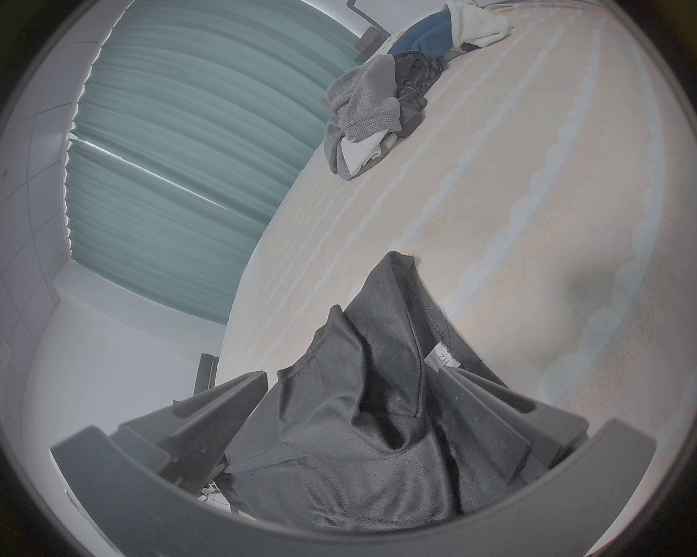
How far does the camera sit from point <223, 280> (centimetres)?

Around 185.3 centimetres

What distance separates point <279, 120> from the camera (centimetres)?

Around 106.1 centimetres

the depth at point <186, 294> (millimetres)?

Around 1824 millimetres

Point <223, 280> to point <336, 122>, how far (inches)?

Around 82.1 inches

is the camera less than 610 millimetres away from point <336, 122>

Yes

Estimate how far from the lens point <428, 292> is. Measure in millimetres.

Around 130 millimetres

